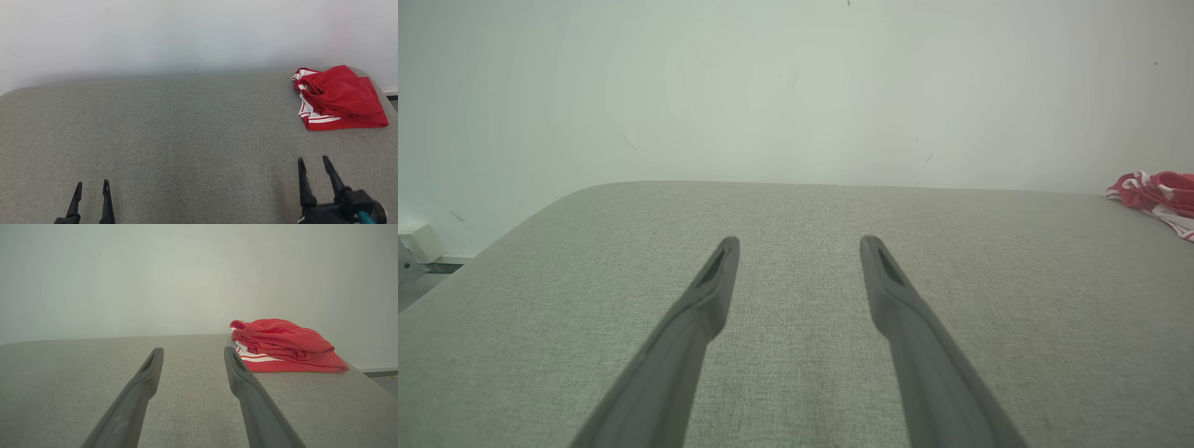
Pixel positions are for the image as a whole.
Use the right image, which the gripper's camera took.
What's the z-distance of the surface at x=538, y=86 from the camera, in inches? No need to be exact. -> Close to 21 inches.
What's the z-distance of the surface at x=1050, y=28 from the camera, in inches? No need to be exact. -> Close to 19 inches.
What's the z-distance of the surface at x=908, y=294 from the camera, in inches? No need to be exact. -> Close to 3 inches.
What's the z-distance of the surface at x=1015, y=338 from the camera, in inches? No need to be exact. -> Close to 8 inches.
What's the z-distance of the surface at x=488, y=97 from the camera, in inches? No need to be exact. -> Close to 21 inches.
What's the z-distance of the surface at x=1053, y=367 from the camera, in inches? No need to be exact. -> Close to 8 inches.
